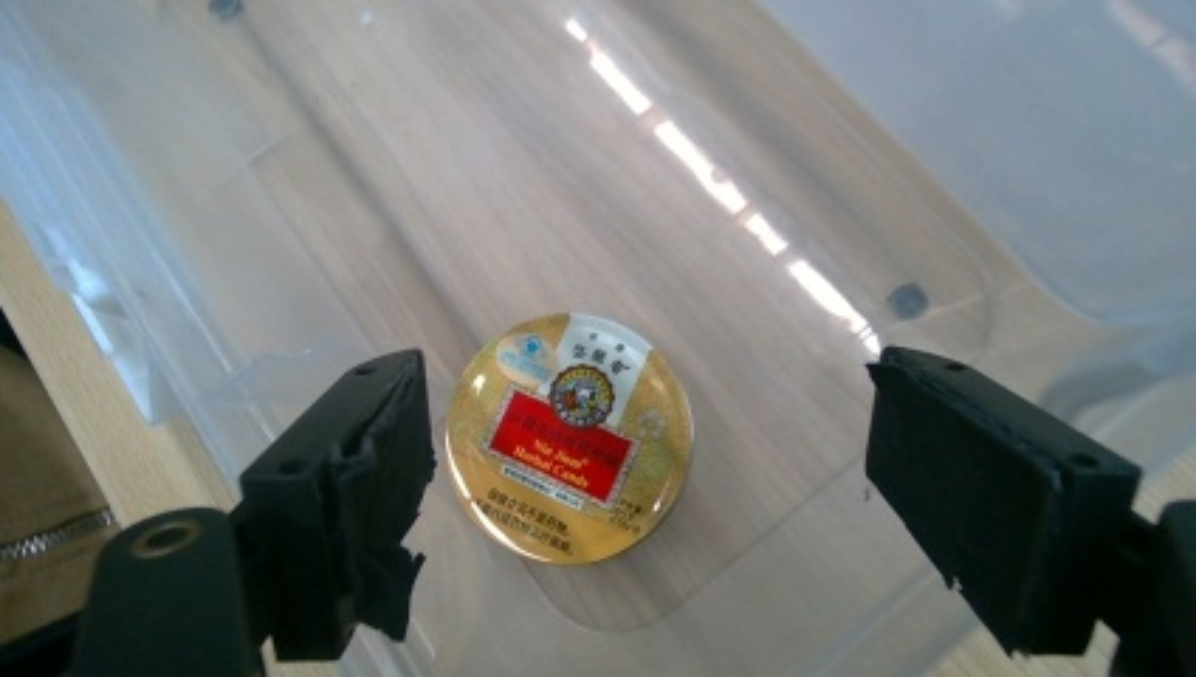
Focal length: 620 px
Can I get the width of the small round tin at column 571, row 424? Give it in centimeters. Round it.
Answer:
7 centimeters
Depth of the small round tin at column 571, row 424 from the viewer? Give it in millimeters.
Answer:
171 millimeters
